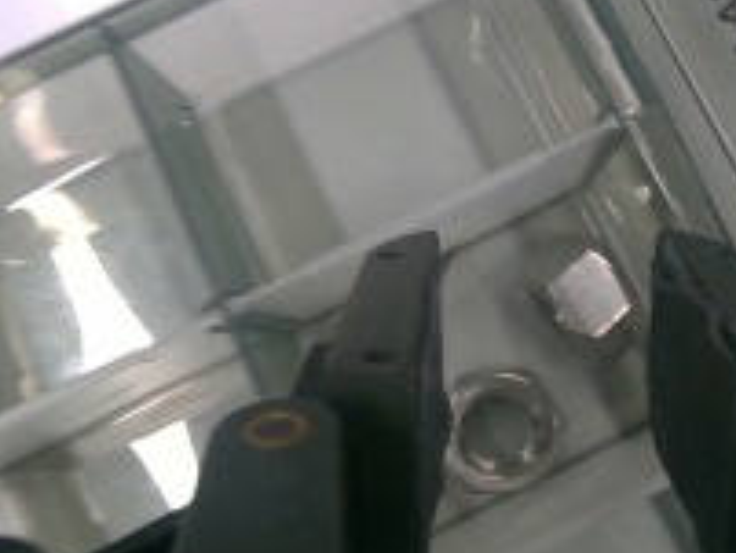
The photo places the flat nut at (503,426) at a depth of 0.15 m.
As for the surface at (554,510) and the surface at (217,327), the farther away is the surface at (554,510).
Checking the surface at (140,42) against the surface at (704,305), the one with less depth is the surface at (704,305).
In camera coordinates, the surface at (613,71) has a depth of 0.12 m.
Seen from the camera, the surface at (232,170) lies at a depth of 0.16 m.
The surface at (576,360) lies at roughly 0.15 m from the camera.
